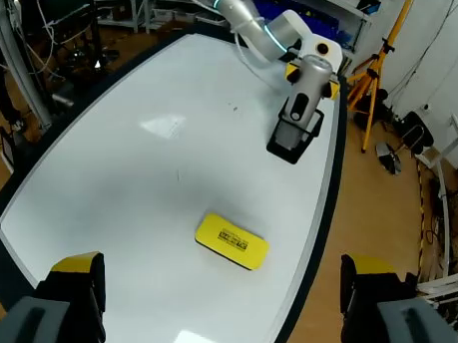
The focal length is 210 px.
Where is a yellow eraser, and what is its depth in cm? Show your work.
Position in the image: (244, 248)
Endpoints: (224, 256), (239, 228)
Apparent span = sqrt((239 - 224)^2 + (256 - 228)^2) = 32 px
True span ≈ 4.7 cm
Distance = focal length * true span / apparent span = 210 * 4.7 / 32 = 30.8 cm
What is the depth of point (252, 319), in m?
0.26
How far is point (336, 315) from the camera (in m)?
0.88
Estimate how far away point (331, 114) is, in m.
0.53
